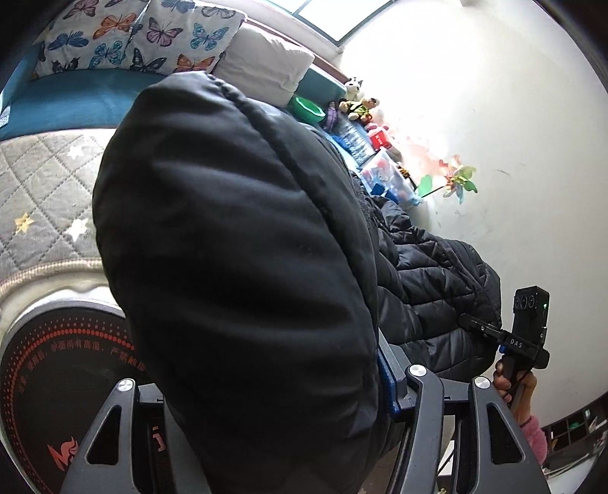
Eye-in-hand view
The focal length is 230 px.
Prompt: What's the z-distance of the point at (352,338) from the camera, in meters? Leave out the unit.
Response: 0.073

Prompt: Where along the depth axis is the point at (295,260), counting from the camera, in meters? Leave out the unit.
Response: 0.064

Prompt: Is the point at (458,396) less than 0.03 m out from the lens? Write 1 for yes and 0 for no.
Response: 0

